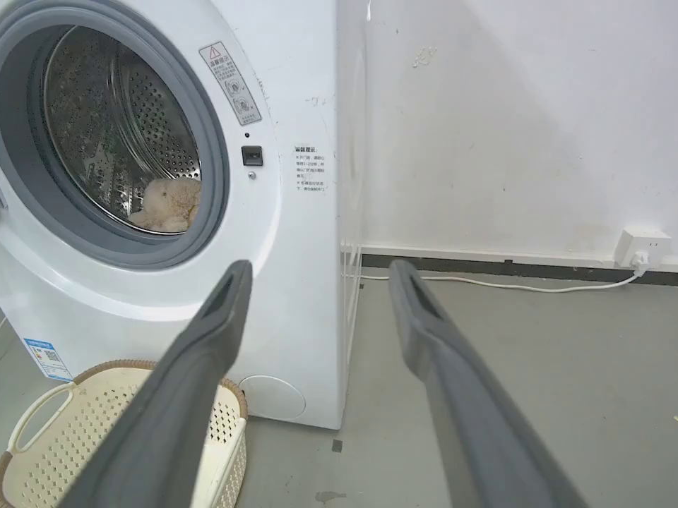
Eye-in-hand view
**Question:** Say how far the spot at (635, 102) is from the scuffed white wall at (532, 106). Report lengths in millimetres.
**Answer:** ~205 mm

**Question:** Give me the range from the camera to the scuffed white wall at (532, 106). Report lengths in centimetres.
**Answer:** ~77.4 cm

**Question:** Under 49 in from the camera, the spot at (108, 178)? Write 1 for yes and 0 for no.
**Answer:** 1

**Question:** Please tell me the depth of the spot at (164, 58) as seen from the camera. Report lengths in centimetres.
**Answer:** ~32.8 cm

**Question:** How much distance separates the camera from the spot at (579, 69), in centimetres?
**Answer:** ~72.8 cm

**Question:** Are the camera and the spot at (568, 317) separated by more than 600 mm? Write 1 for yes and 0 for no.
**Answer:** 1

